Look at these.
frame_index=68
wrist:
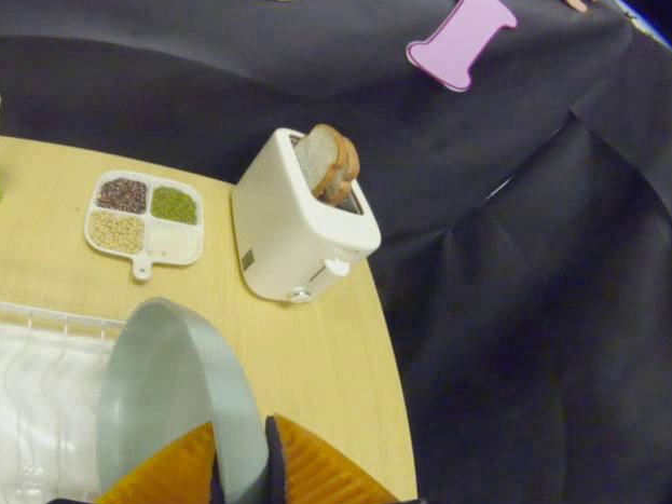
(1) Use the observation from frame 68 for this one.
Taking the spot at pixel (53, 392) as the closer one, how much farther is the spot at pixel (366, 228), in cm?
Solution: 23.8
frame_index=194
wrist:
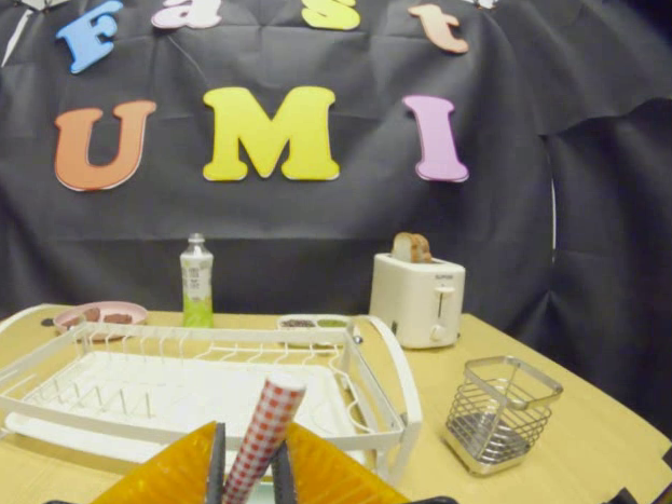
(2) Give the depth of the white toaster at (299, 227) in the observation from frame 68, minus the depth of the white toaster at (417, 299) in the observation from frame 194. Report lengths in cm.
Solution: -21.1
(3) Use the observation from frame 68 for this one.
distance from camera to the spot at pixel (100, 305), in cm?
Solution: 33.2
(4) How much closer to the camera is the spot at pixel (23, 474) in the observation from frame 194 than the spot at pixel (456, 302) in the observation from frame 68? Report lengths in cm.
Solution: 78.2
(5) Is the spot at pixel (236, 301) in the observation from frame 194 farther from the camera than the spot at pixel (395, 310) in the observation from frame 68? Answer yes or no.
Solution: no
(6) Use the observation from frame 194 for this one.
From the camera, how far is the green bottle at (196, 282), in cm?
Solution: 61.2
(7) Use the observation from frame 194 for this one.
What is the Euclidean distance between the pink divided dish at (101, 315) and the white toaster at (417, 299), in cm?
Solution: 68.6
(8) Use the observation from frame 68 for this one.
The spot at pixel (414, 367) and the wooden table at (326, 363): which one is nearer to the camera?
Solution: wooden table at (326, 363)
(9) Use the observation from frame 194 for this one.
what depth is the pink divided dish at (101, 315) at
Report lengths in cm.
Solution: 65.3
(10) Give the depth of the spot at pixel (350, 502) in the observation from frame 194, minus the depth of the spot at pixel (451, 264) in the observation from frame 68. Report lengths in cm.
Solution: -89.8
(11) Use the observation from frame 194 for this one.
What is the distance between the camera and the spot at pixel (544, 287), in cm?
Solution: 100.9
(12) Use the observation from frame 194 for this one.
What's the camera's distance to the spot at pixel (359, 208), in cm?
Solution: 92.9
